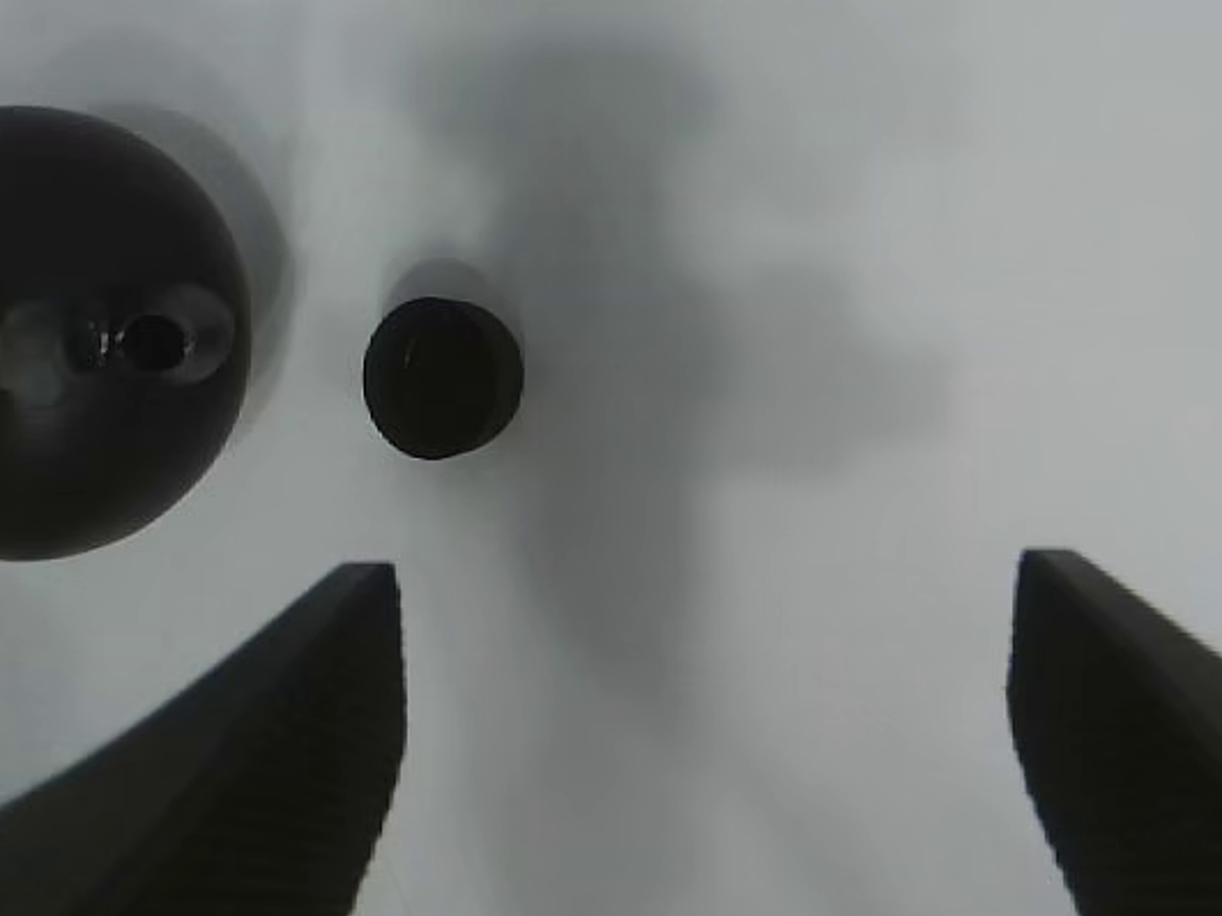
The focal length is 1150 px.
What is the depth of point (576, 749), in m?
0.350
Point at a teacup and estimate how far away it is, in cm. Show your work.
Location: (443, 376)
Edges: (444, 298), (444, 459)
Span in the image = 459 - 298 = 161 px
Real span ≈ 4.5 cm
Depth = focal length × real span / span in the image = 1150 × 4.5 / 161 = 32.1 cm
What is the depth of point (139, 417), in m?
0.307
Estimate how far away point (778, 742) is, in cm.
33.0
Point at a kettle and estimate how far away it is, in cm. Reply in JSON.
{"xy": [67, 334], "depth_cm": 29.3}
